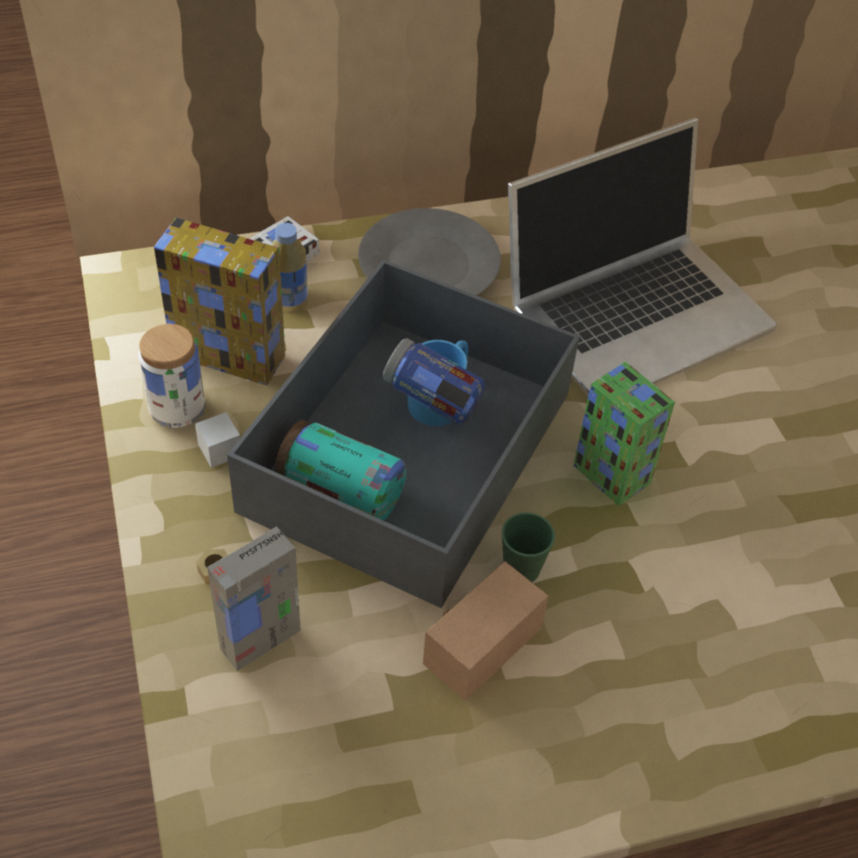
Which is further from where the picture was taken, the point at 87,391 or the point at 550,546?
the point at 87,391

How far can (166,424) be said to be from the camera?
5.624ft

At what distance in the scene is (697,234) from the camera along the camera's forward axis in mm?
2027

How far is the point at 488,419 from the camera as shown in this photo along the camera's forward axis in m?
1.757

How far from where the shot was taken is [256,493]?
1582mm

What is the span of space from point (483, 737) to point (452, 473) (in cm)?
38.0

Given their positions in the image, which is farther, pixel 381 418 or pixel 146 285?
pixel 146 285

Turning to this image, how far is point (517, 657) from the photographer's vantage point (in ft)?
5.007

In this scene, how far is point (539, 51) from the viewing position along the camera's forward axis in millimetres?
1989

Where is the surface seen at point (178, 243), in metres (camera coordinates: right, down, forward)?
(-0.326, -0.242, 1.654)

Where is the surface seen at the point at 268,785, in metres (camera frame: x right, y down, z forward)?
(-0.178, 0.395, 1.409)

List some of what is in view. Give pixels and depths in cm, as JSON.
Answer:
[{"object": "box", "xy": [224, 298], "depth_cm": 167.4}, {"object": "cup", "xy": [527, 540], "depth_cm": 159.9}]

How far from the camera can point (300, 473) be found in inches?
63.19

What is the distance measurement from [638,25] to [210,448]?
38.05 inches

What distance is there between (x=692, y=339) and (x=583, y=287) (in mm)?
185

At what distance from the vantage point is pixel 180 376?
1646 mm

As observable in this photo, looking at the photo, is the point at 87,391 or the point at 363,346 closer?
the point at 363,346

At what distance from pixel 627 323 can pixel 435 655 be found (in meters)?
0.647
